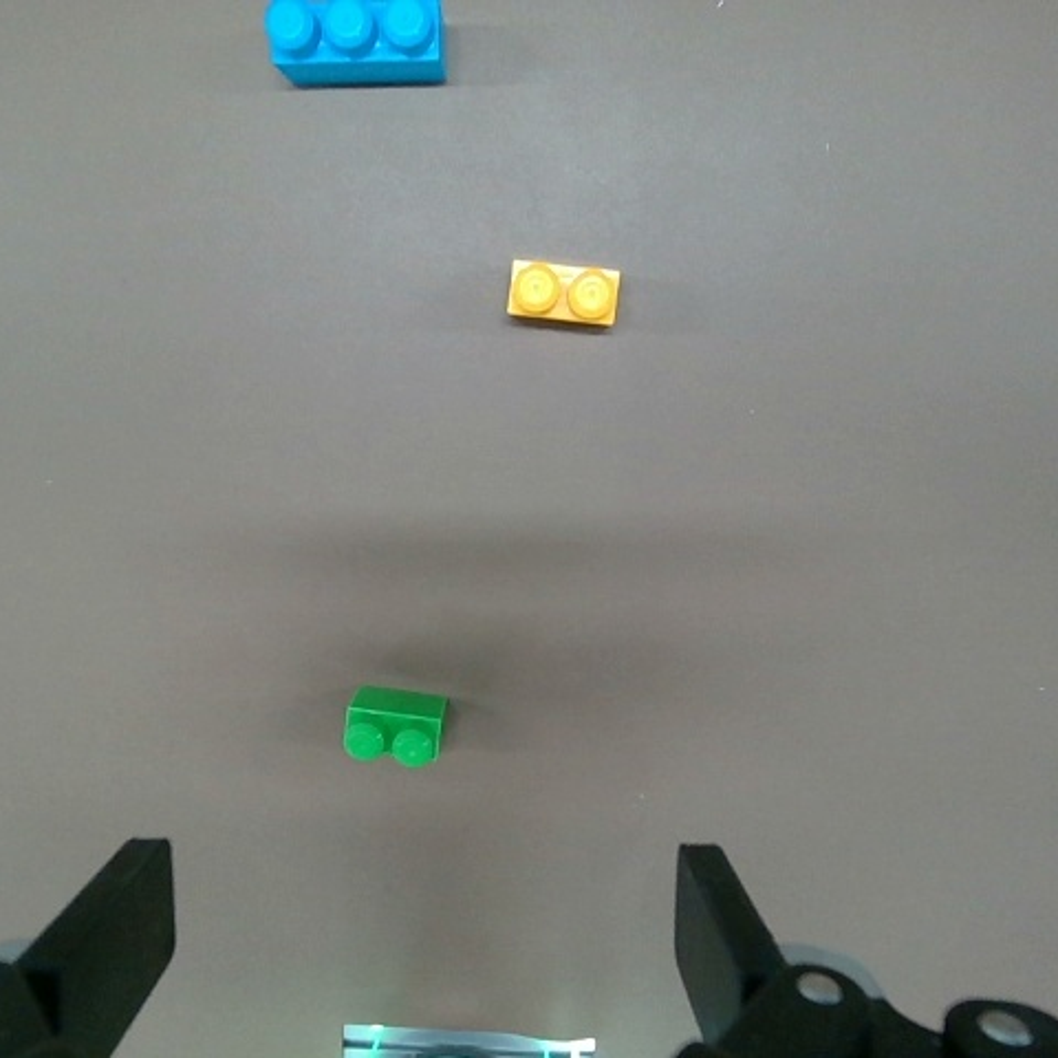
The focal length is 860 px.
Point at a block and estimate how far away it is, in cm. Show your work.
Location: (327, 42)
Edge pixels: (270, 42), (444, 42)
Size in the image = 444 - 270 = 174 px
True size ≈ 9.4 cm
Depth = focal length * true size / size in the image = 860 * 9.4 / 174 = 46.5 cm
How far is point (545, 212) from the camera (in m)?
0.520
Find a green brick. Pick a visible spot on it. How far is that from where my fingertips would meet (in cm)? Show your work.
Where the fingertips would meet: at (429, 861), depth ≈ 16.4 cm
Green brick: at (391, 721), depth ≈ 55.8 cm
Forward = object depth - fingertip depth = 55.8 - 16.4 = 39.4 cm
Right of the fingertips ≈ -5.0 cm
Down from the fingertips ≈ 5.7 cm
Total distance = sqrt(forward^2 + right^2 + down^2) = sqrt(39.4^2 + (-5.0)^2 + 5.7^2) = 40.1 cm
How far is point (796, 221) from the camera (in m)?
0.513
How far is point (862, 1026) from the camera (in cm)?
9.8
